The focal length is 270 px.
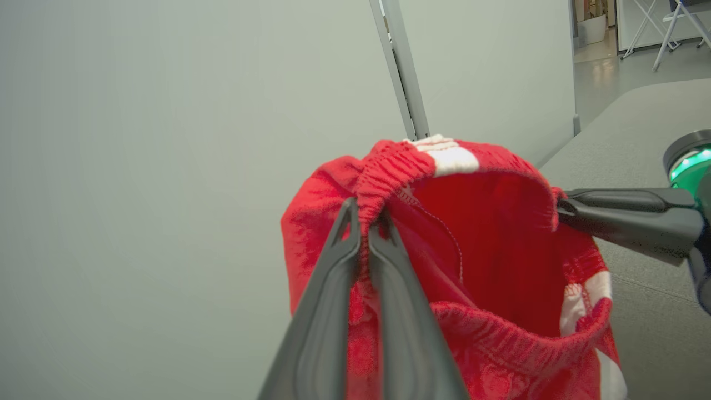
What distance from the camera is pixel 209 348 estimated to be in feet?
1.678

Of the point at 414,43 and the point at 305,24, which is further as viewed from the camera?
the point at 414,43

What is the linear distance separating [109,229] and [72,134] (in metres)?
0.142

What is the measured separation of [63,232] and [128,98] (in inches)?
8.25

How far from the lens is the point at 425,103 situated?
70.9 centimetres

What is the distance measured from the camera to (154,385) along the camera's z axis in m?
0.466

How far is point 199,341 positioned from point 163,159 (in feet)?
1.109

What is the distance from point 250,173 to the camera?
0.505 metres

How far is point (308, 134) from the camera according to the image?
55.7 centimetres

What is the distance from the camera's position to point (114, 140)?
380 mm

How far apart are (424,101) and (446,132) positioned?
12.1 centimetres

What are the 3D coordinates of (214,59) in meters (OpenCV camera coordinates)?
(-0.225, -0.215, 0.433)

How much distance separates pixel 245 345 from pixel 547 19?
1365 millimetres

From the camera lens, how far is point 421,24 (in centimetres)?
64.9

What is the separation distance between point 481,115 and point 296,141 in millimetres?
605

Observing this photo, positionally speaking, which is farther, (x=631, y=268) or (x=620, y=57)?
(x=620, y=57)

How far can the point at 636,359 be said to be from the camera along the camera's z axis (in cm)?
35.6

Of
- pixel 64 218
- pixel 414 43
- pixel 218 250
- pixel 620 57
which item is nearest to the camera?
pixel 64 218

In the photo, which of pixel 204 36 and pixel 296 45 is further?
pixel 296 45

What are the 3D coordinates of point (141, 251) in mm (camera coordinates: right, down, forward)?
(-339, 92, 430)

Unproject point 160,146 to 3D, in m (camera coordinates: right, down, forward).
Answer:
(-0.299, -0.072, 0.416)

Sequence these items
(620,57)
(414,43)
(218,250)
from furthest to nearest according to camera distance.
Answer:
(620,57)
(414,43)
(218,250)

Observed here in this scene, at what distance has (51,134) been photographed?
0.339 metres
